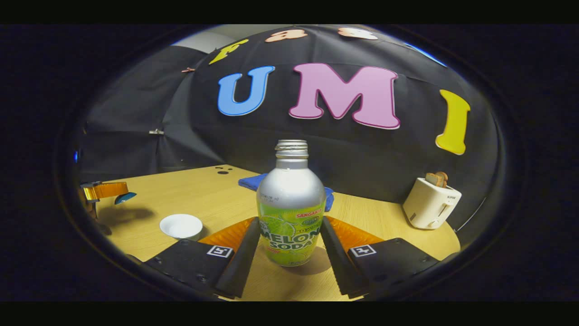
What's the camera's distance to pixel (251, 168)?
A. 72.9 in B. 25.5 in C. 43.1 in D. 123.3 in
B. 25.5 in
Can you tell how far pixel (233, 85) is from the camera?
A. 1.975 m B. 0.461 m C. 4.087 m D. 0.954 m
B. 0.461 m
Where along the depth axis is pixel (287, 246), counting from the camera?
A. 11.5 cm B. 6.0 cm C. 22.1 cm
A. 11.5 cm
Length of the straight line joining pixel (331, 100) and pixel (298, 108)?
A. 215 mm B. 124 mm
B. 124 mm
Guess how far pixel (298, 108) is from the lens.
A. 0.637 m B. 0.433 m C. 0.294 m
B. 0.433 m
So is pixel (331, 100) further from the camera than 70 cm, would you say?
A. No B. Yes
A. No
